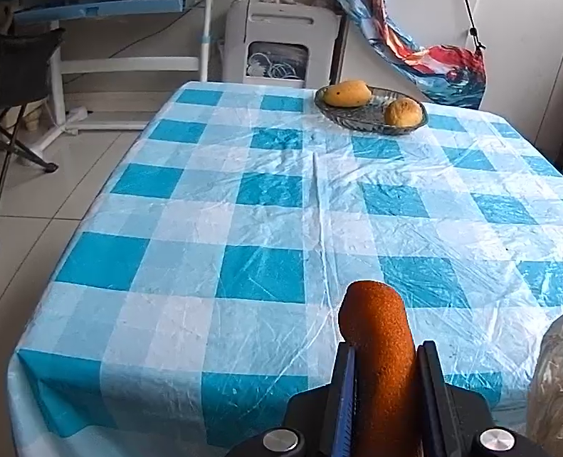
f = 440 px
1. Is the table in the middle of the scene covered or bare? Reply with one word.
Covered
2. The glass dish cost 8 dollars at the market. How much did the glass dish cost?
8 dollars
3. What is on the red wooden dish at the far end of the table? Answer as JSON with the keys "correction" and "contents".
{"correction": "The dish is clear glass, not red wood", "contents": "two yellowish, rounded items that look like fruit"}
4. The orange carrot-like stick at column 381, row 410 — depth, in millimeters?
approximately 97 millimeters
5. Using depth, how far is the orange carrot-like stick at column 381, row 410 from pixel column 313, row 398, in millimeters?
approximately 17 millimeters
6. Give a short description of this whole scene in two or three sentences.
A table with a blue-and-white checked plastic cloth stands in a room with a tiled floor. A glass dish with yellowish, rounded items sits at the far end, and a dark gripper in the foreground holds an orange, elongated object. Behind the table are a pale plastic stool and a colorful hanging fabric.
